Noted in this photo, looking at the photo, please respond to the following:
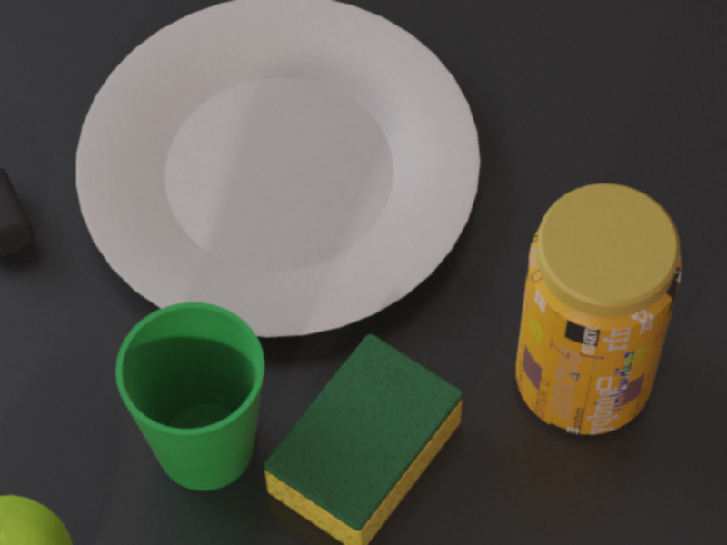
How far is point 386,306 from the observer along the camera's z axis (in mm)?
1103

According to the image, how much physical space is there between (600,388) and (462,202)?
0.16 m

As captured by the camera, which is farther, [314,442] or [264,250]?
[264,250]

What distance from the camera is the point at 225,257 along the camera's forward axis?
43.91 inches

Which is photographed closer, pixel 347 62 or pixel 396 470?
pixel 396 470

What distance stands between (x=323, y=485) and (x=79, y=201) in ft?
0.79

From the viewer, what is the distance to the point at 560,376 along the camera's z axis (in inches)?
39.71

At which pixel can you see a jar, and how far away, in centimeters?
(596,307), 94.1 centimeters

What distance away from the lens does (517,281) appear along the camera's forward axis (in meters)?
1.11

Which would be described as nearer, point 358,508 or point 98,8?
point 358,508

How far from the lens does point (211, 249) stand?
111.8 centimetres

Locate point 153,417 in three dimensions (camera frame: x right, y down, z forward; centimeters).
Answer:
(-11.0, 7.6, 104.0)

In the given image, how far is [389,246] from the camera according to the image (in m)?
1.11

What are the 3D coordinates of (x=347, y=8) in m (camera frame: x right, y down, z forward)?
(-0.009, -0.157, 1.180)

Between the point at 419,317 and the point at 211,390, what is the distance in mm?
125

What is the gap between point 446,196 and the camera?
1.12 metres

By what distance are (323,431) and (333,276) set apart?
0.11m

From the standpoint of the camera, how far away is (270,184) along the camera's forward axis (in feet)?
3.73

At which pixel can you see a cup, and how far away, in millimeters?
(194,390), 1058 millimeters
